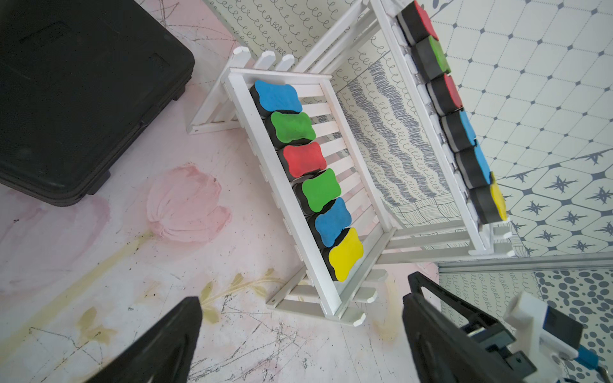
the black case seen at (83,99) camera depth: 20.8 cm
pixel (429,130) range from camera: 22.7 cm
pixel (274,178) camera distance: 23.2 cm
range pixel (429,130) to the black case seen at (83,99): 34.8 cm
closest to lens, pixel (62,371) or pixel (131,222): Pixel (62,371)
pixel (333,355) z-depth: 39.7 cm
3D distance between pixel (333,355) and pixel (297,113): 40.4 cm
